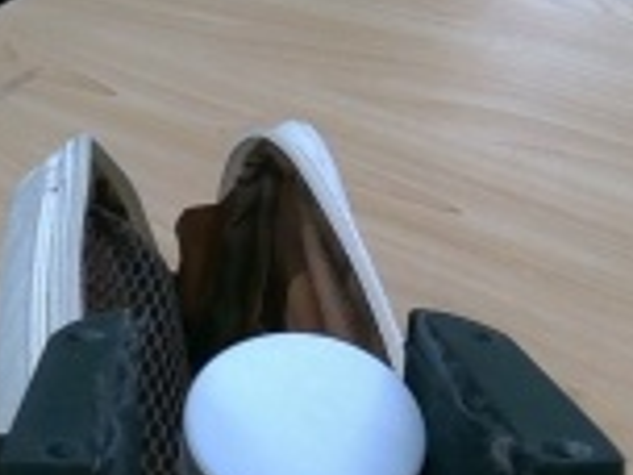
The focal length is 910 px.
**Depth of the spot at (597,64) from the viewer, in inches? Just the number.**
16.7

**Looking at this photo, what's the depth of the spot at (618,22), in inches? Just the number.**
17.7

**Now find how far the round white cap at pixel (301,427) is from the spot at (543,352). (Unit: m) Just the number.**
0.221

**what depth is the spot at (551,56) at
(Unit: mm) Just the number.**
433

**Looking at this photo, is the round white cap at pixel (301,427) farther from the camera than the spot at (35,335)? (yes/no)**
no

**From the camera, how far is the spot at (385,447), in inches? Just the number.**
3.5

